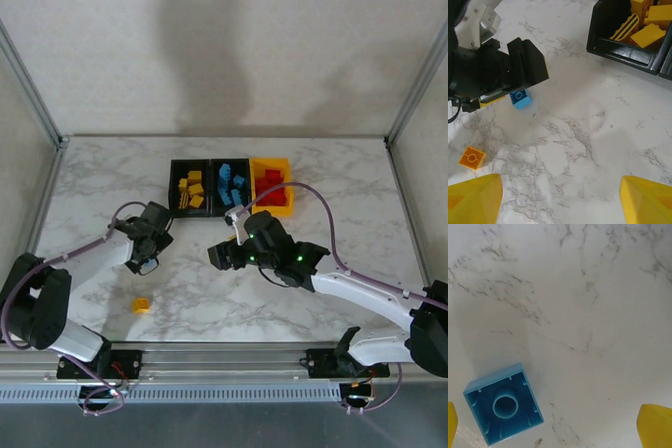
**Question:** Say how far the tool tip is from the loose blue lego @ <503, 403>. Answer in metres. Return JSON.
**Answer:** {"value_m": 0.028}

